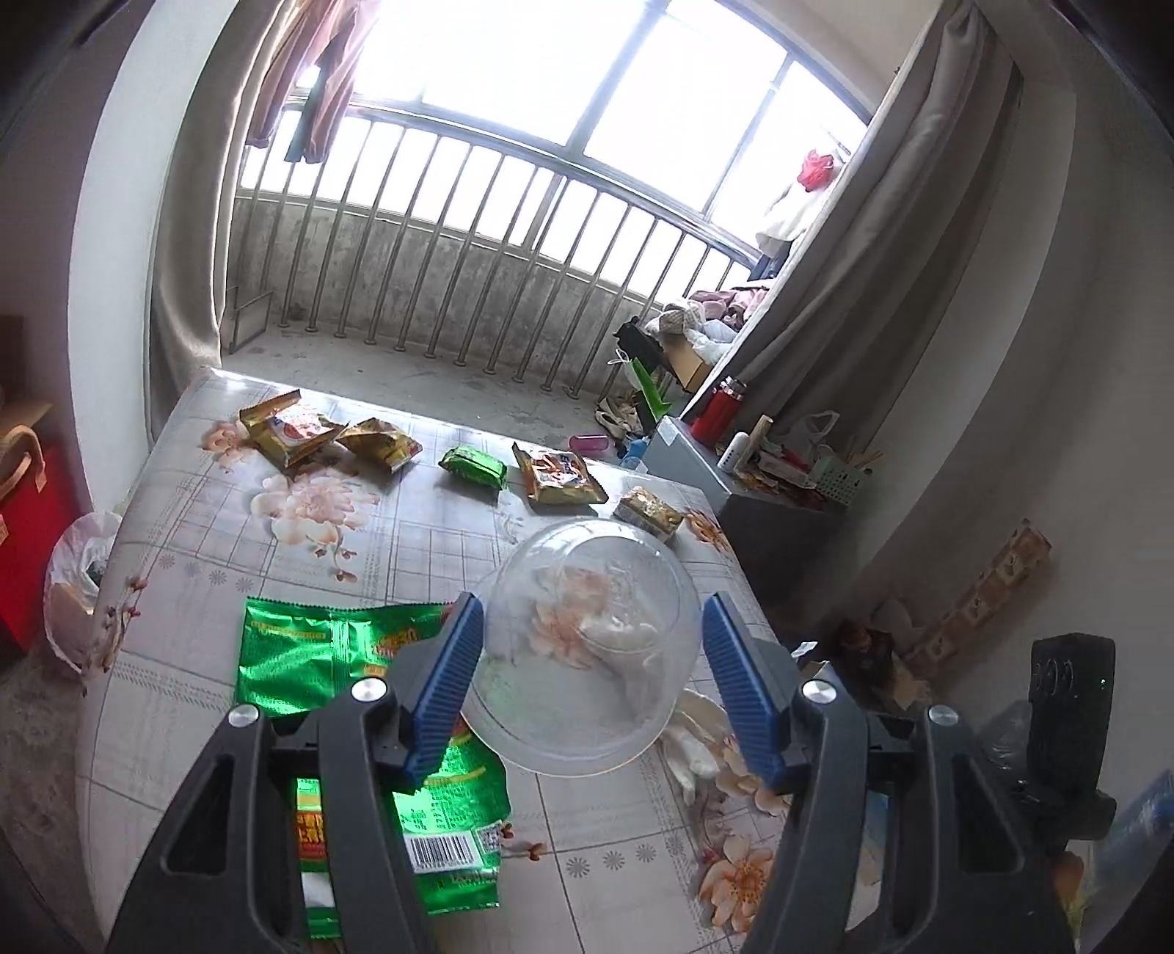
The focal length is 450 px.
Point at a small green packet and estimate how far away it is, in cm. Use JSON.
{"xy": [474, 466], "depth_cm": 47.6}
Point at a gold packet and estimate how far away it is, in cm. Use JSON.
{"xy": [650, 510], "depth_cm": 53.6}
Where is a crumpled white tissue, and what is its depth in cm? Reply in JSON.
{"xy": [690, 734], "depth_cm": 30.2}
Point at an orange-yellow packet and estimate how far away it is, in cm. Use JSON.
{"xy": [558, 477], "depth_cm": 52.3}
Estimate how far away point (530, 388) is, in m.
2.10
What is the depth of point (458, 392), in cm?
176.3
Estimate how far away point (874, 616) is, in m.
1.45
